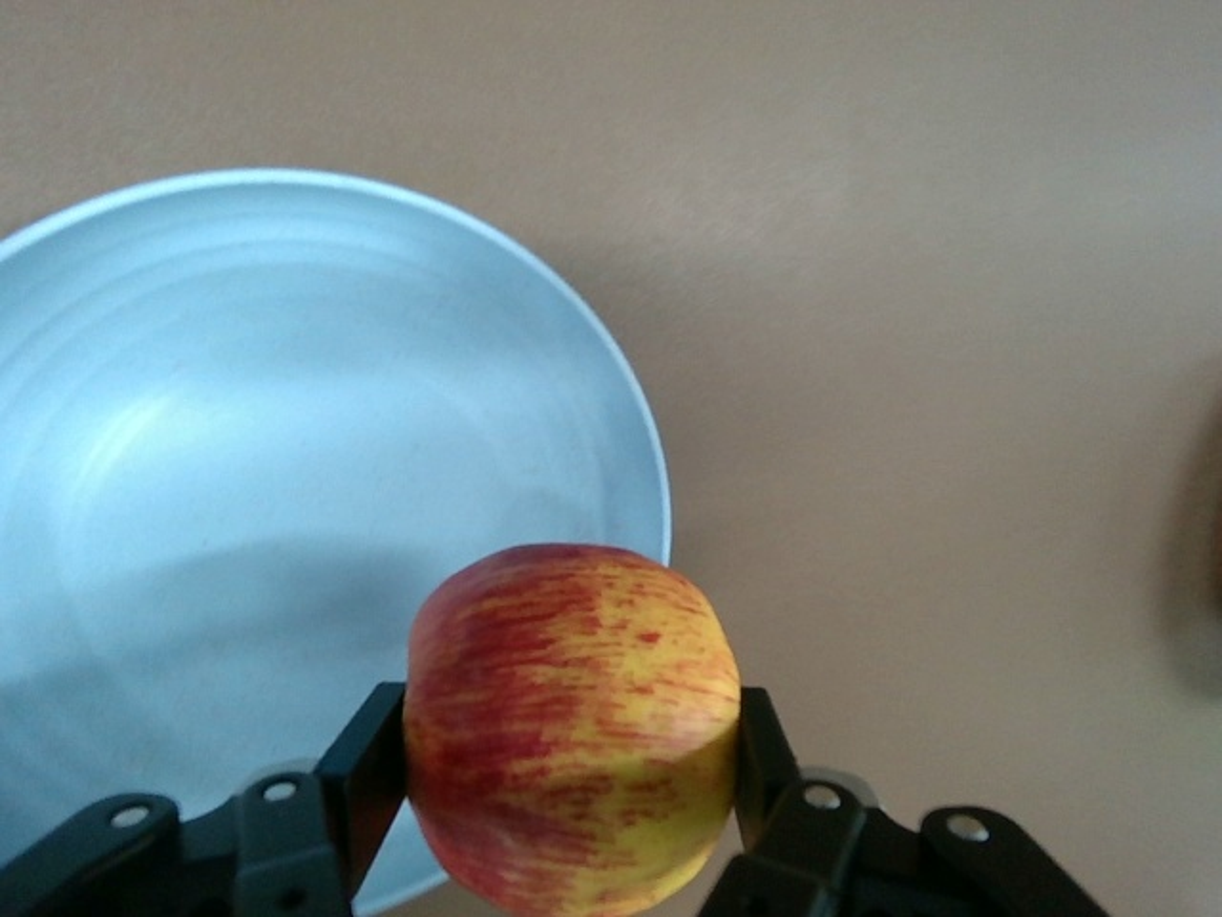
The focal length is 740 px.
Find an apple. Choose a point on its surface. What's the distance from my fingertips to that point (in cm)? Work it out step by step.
Where the fingertips would meet: pixel (570, 746), depth ≈ 16.4 cm
Apple: pixel (569, 702), depth ≈ 12.1 cm
Ahead = object depth - fingertip depth = 12.1 - 16.4 = -4.3 cm
Right of the fingertips ≈ 0.3 cm
Down from the fingertips ≈ -2.4 cm
Total distance = √(ahead² + right² + down²) = √((-4.3)² + 0.3² + (-2.4)²) = 4.9 cm
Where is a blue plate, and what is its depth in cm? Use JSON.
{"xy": [294, 392], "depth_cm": 19.6}
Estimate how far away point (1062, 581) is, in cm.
38.9
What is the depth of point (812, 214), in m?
0.268
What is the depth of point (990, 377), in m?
0.330
